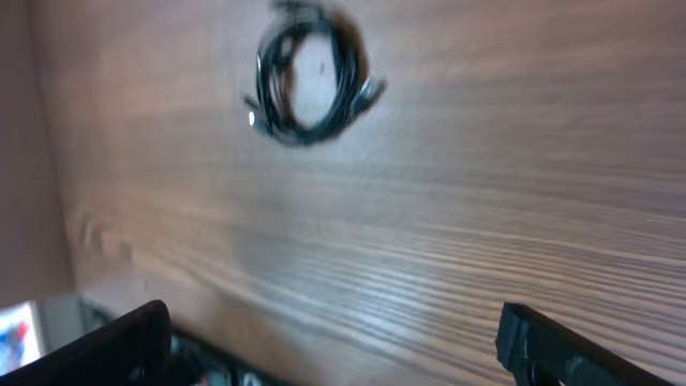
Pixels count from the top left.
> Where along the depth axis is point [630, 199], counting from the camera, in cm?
22.1 centimetres
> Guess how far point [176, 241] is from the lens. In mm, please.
545 millimetres
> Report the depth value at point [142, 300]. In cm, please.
65.3 centimetres
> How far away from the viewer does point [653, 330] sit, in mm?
225 millimetres
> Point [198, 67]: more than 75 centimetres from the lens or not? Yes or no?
No
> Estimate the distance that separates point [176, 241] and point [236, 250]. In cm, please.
14.5 centimetres
